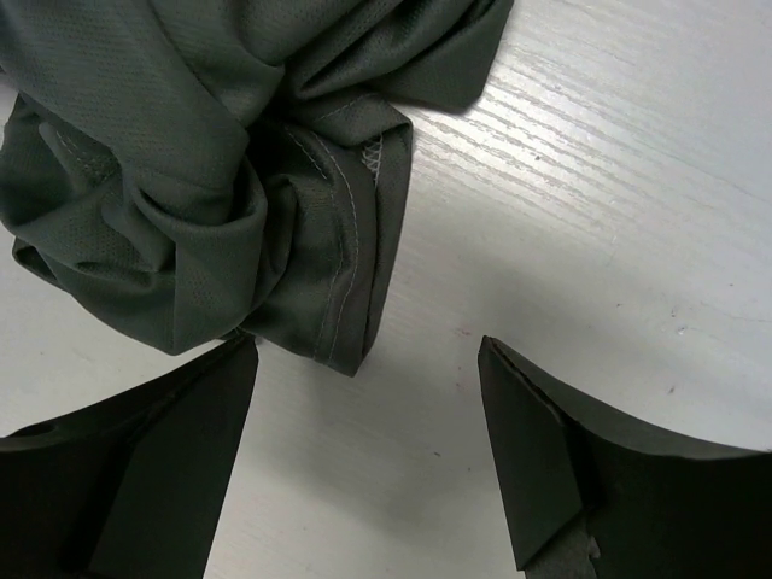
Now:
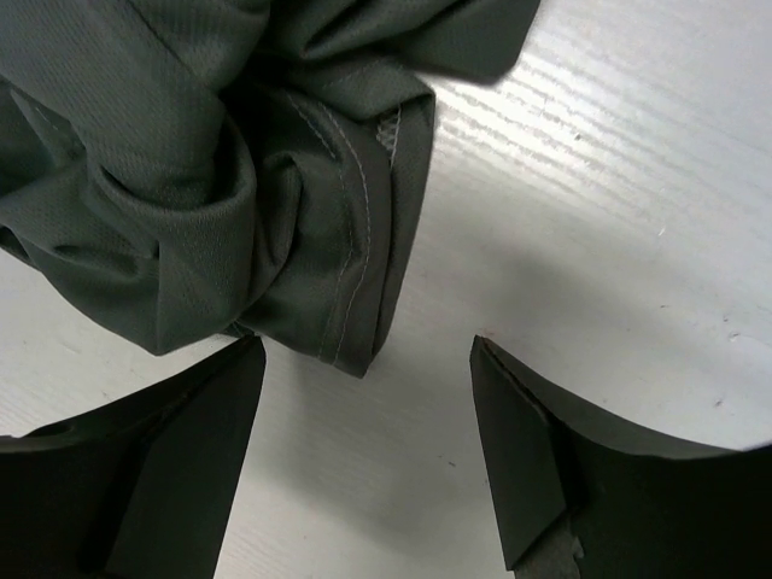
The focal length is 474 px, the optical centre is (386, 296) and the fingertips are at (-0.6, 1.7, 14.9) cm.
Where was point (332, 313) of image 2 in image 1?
[325, 317]
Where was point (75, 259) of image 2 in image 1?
[95, 274]
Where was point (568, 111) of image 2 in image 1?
[528, 135]
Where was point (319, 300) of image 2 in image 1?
[313, 306]
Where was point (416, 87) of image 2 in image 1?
[396, 118]
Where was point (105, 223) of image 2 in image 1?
[125, 242]
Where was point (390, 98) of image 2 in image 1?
[373, 127]
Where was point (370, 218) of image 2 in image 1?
[358, 232]
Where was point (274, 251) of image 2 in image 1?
[274, 262]
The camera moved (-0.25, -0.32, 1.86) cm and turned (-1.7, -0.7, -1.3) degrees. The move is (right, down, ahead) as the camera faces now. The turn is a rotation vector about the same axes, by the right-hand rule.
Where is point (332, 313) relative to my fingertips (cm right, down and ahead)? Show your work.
In image 1: (325, 317)
Lens distortion: small
Without the rotation = (325, 317) rotated by (1.7, 0.7, 1.3) degrees = (331, 302)
Disparity in y = 302 - 313 = -11 px
Pixels from centre = 302 - 296 = 6 px
Depth = (focal length * move down - pixels from centre * move ahead) / disparity = (474 * (-0.32) - 6 * 1.86) / (-11) = (-151.68 - 11.16) / (-11) = -162.84 / (-11) = 14.8 cm
Right of the camera = (x - centre x) * depth / focal length = (332 - 386) * 14.8 / 474 = -1.7 cm
Down from the camera = (y - centre y) * depth / focal length = (313 - 296) * 14.8 / 474 = 0.5 cm
From the fingertips = (right, down, depth) - fingertips = (-1.7, 0.5, 14.8) - (-0.6, 1.7, 14.9) = (-1.1, -1.2, -0.1) cm
Between the fingers? maybe
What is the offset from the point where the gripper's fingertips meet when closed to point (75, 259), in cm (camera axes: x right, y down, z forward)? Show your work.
In image 1: (95, 274)
Lens distortion: small
Without the rotation = (95, 274) rotated by (1.7, 0.7, 1.3) degrees = (103, 254)
Disparity in x = 103 - 75 = 28 px
Pixels from centre = 103 - 386 = -283 px
Depth = (focal length * move right - pixels from centre * move ahead) / disparity = (474 * (-0.25) - (-283) * 1.86) / 28 = (-118.5 - (-526.38)) / 28 = 407.88 / 28 = 14.6 cm
Right of the camera = (x - centre x) * depth / focal length = (75 - 386) * 14.6 / 474 = -9.6 cm
Down from the camera = (y - centre y) * depth / focal length = (259 - 296) * 14.6 / 474 = -1.1 cm
From the fingertips = (right, down, depth) - fingertips = (-9.6, -1.1, 14.6) - (-0.6, 1.7, 14.9) = (-9.0, -2.8, -0.3) cm
Between the fingers? no
